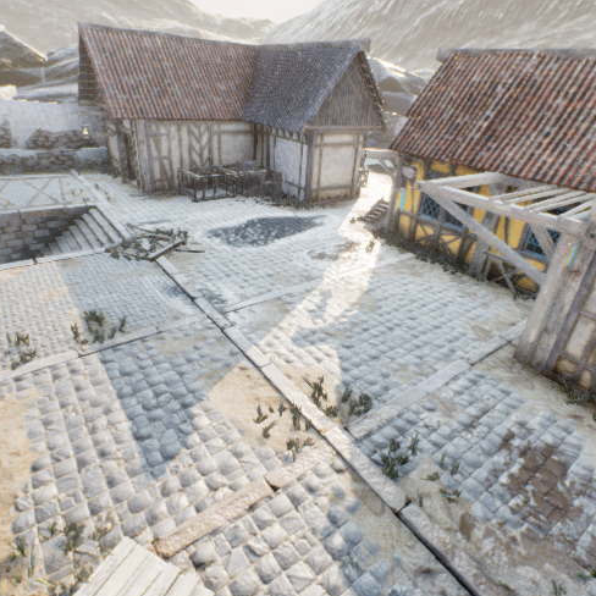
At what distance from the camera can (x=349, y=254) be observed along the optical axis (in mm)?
11980

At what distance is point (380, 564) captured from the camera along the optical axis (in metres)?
4.40

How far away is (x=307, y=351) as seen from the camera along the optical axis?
7638 mm

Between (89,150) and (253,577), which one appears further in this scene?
(89,150)

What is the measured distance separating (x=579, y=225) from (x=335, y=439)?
5.11m

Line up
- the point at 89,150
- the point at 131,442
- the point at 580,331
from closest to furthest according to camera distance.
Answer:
the point at 131,442 → the point at 580,331 → the point at 89,150

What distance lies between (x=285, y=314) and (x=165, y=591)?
5.49m

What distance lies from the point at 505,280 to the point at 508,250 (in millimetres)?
3694

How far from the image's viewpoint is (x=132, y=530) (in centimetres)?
457

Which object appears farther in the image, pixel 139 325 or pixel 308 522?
pixel 139 325

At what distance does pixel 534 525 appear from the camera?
4875mm

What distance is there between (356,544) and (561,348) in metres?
5.10

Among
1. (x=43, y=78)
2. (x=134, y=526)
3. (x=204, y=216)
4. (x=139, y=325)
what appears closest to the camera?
(x=134, y=526)

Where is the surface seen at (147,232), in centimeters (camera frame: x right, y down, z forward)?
(-484, -212, 1253)

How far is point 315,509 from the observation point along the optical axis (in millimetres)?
4893

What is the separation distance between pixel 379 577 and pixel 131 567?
260 cm

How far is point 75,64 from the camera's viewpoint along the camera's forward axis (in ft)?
95.5

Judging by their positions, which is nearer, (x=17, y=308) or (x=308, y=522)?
(x=308, y=522)

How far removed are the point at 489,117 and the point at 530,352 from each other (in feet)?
21.6

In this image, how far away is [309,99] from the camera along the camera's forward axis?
14.5 m

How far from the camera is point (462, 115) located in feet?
36.1

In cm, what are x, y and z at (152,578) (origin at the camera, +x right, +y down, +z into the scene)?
(-146, 280, 407)

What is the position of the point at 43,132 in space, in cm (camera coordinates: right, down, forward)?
(-1213, -792, 1846)
